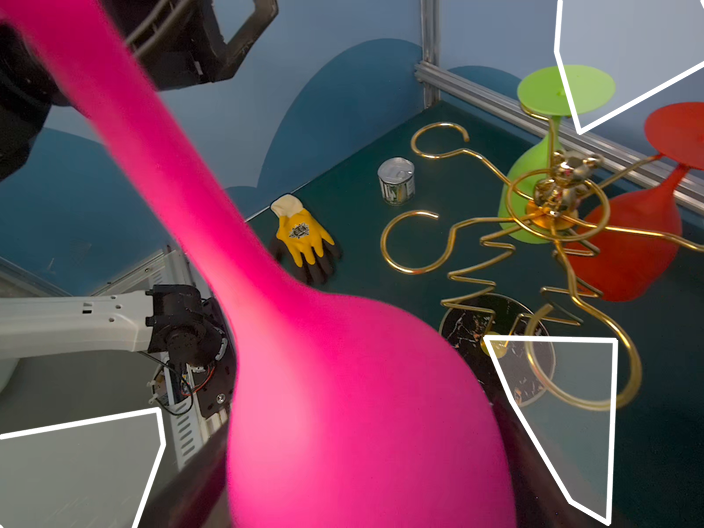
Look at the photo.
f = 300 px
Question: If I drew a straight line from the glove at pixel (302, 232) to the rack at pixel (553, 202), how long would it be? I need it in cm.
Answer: 48.7

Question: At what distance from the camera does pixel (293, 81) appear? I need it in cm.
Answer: 63.7

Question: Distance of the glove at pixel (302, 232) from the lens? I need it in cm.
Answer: 62.1

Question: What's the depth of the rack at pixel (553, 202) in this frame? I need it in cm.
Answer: 20.0

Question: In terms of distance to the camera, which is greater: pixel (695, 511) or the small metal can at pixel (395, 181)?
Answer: small metal can at pixel (395, 181)

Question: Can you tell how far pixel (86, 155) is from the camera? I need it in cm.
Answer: 55.2

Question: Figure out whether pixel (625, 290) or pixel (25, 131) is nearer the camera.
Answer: pixel (25, 131)

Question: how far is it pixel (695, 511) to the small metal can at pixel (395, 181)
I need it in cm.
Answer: 56.1

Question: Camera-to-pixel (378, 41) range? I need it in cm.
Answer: 66.6

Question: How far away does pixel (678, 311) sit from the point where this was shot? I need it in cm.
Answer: 40.4

